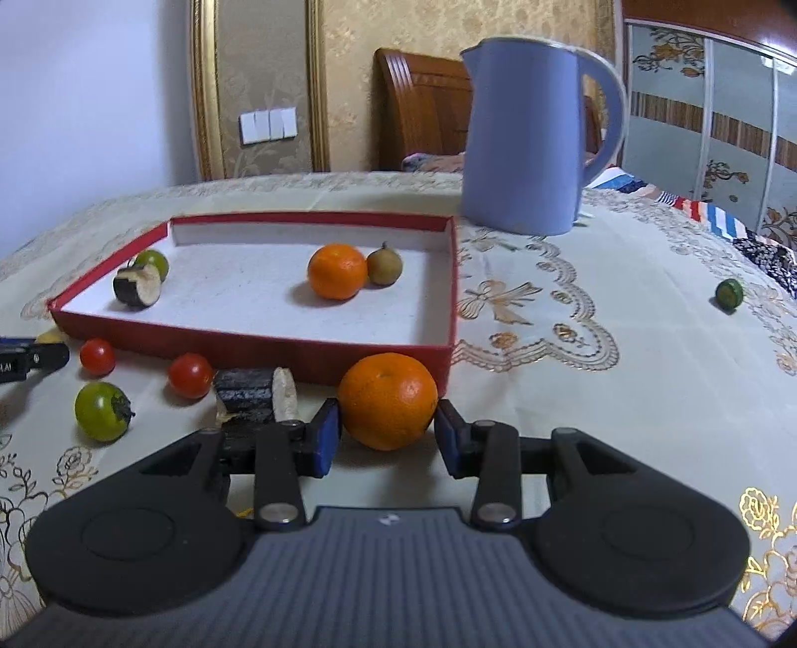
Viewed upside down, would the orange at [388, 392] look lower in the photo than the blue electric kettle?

no

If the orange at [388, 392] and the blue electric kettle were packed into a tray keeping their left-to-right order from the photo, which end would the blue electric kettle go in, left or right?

right

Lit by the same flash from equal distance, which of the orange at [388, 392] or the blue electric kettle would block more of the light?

the blue electric kettle

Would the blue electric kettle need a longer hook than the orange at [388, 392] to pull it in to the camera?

yes

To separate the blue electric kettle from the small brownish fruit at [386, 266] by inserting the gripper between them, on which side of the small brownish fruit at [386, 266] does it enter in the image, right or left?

right

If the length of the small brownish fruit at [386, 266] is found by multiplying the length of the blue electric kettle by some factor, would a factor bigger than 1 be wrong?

yes

